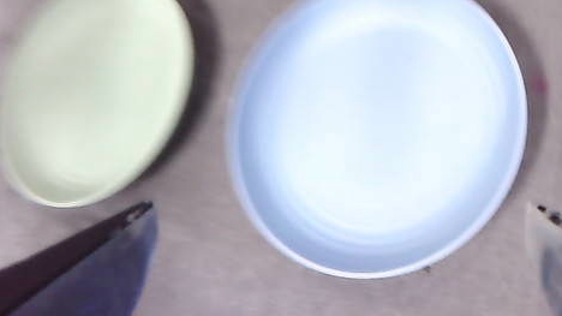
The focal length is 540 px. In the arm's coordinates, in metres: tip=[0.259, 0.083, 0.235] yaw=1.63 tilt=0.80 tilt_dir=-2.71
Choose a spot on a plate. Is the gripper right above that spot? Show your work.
Plate: at (377, 125)
Where the gripper would land: (477, 277)
Error right in the image ~ -0.060 m
Error up in the image ~ 0.099 m
Image right, in the arm's axes = (cos(yaw), sin(yaw)) = (cos(1.63), sin(1.63)) = (-0.059, 0.998)
Image up, in the arm's axes = (-sin(yaw), cos(yaw)) = (-0.998, -0.059)
Move = error right * image right + error up * image up = -0.060 * (-0.059, 0.998) + 0.099 * (-0.998, -0.059) = (-0.095, -0.066) m
Goal = tip + move = (0.259, 0.083) + (-0.095, -0.066) = (0.164, 0.017) m
Distance to move = sqrt((-0.095)**2 + (-0.066)**2) = 0.116 m
Lined up (within 0.02 m)? 0.116 >= 0.02, so no
